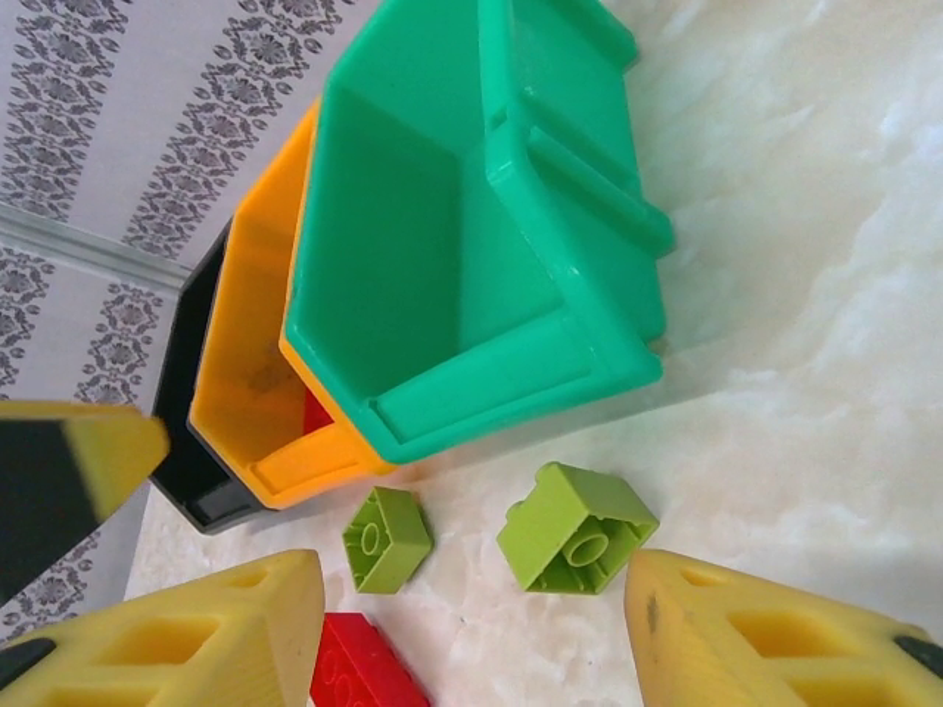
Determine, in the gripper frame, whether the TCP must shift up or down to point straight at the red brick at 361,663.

Go down.

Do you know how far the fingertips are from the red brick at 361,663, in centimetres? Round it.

Close to 16 centimetres.

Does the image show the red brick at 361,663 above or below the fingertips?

The red brick at 361,663 appears below the fingertips in the image.

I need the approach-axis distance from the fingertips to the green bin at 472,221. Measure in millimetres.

About 212 millimetres along the axis.

